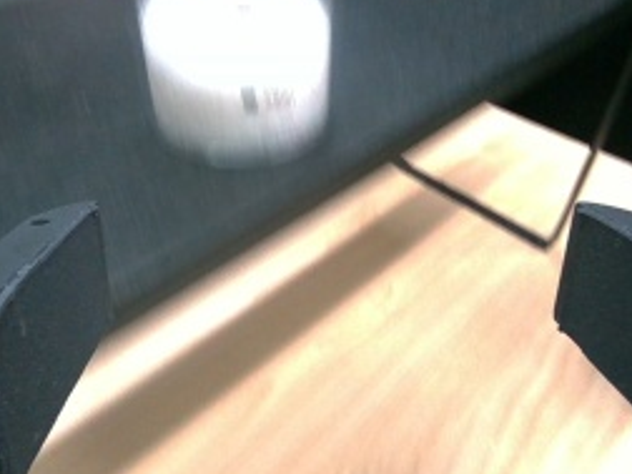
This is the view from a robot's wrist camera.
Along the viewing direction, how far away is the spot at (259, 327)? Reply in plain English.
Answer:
42.0 cm or so.
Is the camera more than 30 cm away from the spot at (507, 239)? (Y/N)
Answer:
Y
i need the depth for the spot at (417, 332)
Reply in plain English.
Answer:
Roughly 42.1 cm from the viewpoint.
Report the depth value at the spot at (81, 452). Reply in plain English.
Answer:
33.8 cm from the camera.
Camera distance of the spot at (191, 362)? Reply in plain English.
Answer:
39.3 cm from the camera.
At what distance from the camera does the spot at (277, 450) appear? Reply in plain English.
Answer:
Depth: 34.6 cm.
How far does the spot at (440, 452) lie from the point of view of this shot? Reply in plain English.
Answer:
The spot at (440, 452) sits about 34.8 cm away.
